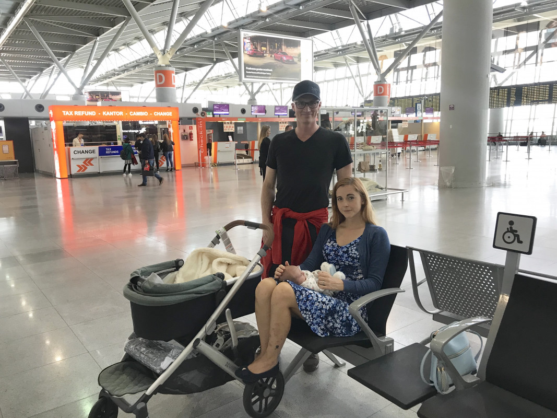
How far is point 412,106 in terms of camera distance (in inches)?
1388

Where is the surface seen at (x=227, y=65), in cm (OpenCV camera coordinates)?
(-458, -1288, 4016)

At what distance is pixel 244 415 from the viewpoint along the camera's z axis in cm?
235

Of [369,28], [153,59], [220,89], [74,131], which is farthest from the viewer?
[220,89]

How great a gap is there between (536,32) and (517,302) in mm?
31549

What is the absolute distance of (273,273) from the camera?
2809mm

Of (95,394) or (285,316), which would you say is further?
(95,394)

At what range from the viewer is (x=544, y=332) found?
5.45ft

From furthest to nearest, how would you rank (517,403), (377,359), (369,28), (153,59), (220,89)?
(220,89)
(153,59)
(369,28)
(377,359)
(517,403)

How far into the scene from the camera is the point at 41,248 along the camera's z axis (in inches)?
243

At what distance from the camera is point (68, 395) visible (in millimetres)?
2584

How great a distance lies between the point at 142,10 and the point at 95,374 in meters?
19.9

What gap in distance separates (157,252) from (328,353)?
343 cm

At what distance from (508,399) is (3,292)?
14.8ft

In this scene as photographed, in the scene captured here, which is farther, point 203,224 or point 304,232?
point 203,224

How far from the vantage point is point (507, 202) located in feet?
28.4

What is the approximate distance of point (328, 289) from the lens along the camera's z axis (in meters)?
2.26

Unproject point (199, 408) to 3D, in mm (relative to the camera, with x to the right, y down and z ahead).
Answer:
(-431, 1082, 2436)

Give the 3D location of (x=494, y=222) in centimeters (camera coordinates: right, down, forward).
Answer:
(331, 20, 688)

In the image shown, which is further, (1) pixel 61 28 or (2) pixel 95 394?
(1) pixel 61 28

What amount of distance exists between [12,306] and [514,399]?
404cm

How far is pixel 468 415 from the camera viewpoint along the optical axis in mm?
1585

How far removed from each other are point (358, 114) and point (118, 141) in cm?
1250
